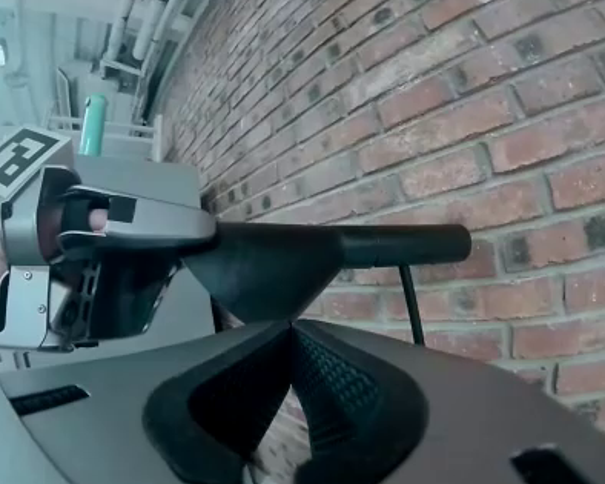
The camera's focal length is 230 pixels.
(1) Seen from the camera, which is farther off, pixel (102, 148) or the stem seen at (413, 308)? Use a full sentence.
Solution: Between pixel (102, 148) and the stem seen at (413, 308), the one lying at greater depth is pixel (102, 148).
